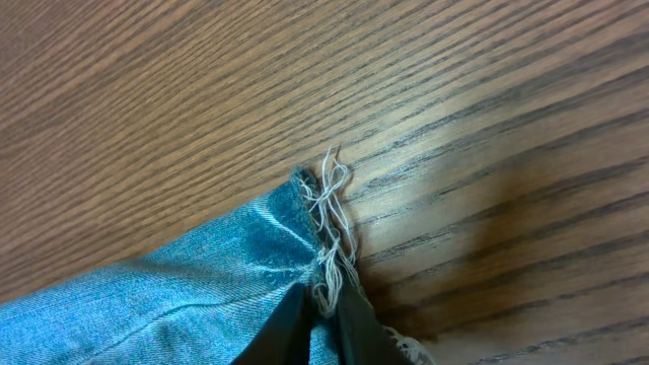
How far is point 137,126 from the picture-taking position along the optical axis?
0.152m

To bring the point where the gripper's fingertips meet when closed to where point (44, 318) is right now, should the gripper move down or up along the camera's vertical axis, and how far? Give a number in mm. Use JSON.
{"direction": "down", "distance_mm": 24}

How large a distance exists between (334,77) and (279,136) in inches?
1.18

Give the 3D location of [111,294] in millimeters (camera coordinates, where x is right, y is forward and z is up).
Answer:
(-83, 129, -45)

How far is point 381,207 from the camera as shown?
0.112m

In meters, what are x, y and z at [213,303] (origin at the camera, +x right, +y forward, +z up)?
(-0.039, 0.117, -0.044)

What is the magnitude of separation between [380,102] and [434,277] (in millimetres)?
61

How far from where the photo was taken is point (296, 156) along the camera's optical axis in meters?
0.124

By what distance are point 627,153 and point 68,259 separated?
0.768 feet

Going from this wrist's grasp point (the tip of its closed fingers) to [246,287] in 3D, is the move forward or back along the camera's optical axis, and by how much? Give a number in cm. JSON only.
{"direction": "forward", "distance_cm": 2.0}

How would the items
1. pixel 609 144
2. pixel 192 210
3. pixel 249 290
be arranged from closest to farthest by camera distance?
1. pixel 609 144
2. pixel 249 290
3. pixel 192 210

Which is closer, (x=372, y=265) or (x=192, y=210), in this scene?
(x=372, y=265)

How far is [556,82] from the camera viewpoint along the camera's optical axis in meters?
0.095

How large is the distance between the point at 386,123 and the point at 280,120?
4.1 centimetres

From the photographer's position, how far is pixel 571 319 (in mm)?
94

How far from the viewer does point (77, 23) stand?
0.545ft

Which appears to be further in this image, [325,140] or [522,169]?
[325,140]

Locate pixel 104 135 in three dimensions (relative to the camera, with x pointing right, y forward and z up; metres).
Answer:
(-0.106, 0.159, 0.022)

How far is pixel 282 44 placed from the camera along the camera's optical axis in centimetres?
12.6

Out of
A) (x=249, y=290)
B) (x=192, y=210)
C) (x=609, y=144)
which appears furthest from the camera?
(x=192, y=210)

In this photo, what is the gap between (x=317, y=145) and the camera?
0.396 feet

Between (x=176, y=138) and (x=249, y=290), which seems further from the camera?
(x=176, y=138)

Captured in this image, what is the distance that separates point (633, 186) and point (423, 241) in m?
0.058

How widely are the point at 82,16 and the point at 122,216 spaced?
10.4 centimetres

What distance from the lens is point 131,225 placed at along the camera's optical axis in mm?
153

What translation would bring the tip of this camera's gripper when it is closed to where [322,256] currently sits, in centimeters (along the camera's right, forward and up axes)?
(0.1, 1.3, 1.0)

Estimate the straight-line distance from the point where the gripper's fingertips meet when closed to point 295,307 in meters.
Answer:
0.020
